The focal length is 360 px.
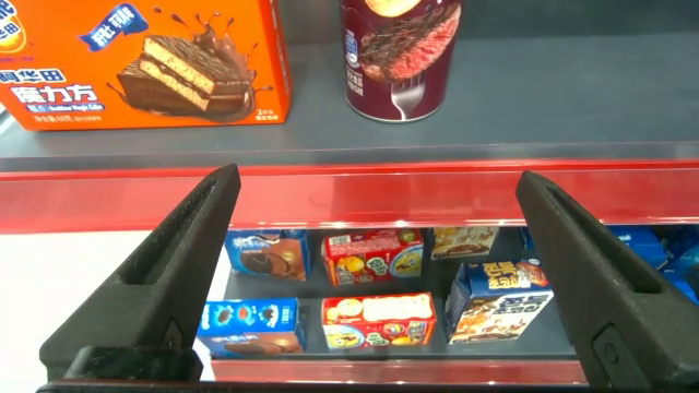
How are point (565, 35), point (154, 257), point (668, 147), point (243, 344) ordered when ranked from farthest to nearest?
point (243, 344)
point (565, 35)
point (668, 147)
point (154, 257)

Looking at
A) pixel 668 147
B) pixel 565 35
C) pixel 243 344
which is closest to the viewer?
pixel 668 147

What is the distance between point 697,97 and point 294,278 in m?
0.520

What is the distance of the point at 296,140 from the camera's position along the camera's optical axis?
0.220 metres

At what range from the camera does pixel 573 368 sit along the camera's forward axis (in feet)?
1.615

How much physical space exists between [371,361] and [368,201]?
0.378 m

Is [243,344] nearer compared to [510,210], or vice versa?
[510,210]

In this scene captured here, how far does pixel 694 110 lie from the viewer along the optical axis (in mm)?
219

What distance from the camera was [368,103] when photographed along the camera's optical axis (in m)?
0.221

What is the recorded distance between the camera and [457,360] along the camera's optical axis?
501 mm

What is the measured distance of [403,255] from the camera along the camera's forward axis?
1.804 ft

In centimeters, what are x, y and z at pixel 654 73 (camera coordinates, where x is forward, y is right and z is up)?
(24.3, 21.1, 8.7)

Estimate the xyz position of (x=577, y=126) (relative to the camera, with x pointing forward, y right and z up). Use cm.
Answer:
(21.6, 13.9, 4.5)

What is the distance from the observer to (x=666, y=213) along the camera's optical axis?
19.9 cm

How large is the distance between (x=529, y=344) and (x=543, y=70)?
409 millimetres

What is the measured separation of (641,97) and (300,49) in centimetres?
24.0

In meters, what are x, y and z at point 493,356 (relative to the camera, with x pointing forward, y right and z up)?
(0.497, 0.203, -0.220)

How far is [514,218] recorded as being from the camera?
207 millimetres

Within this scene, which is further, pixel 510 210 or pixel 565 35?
pixel 565 35

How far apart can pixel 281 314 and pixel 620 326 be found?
445 mm

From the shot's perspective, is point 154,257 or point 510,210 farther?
point 510,210

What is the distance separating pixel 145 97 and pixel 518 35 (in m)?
0.273

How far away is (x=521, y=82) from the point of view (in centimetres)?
24.3
